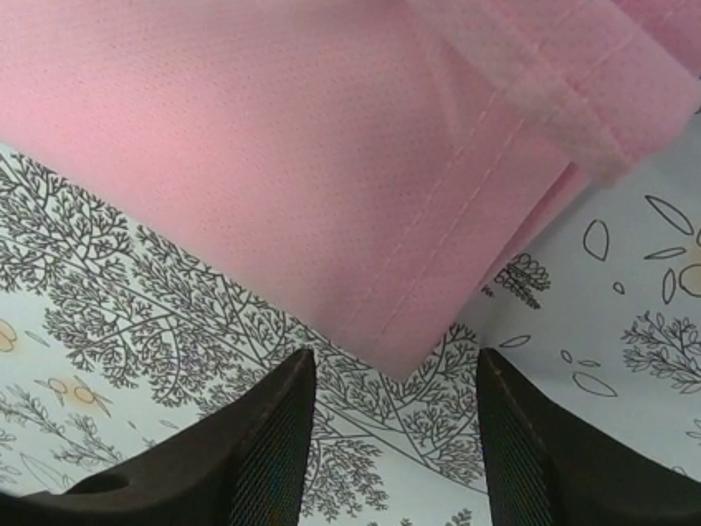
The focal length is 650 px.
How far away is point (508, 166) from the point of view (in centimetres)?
11.2

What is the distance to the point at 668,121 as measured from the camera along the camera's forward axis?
0.090 metres

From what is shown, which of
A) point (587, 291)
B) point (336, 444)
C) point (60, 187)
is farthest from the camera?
point (336, 444)

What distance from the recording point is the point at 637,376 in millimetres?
138

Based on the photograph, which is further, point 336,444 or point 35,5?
point 336,444

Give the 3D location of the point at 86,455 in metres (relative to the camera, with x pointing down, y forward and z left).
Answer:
(0.066, 0.227, 0.090)

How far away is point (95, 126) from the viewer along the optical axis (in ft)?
0.424

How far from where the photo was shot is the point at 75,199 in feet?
0.519

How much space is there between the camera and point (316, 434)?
7.19 inches

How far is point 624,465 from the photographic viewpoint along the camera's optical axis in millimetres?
79

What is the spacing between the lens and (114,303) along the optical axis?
17.6 cm

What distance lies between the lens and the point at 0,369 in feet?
0.692

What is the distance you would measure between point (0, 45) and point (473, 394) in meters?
0.122

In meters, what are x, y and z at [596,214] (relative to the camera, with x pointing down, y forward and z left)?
(-0.009, 0.120, -0.046)

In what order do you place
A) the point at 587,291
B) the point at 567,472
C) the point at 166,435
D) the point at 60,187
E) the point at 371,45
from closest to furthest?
the point at 567,472 < the point at 371,45 < the point at 587,291 < the point at 60,187 < the point at 166,435

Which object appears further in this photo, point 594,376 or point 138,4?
point 594,376

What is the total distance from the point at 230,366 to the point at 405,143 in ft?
0.288

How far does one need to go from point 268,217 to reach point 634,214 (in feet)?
0.230

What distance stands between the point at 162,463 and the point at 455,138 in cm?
7.0

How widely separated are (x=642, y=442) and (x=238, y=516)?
0.355 ft

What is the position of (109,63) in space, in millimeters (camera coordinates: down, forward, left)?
(-36, 121, 43)

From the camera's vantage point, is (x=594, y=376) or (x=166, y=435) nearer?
(x=594, y=376)
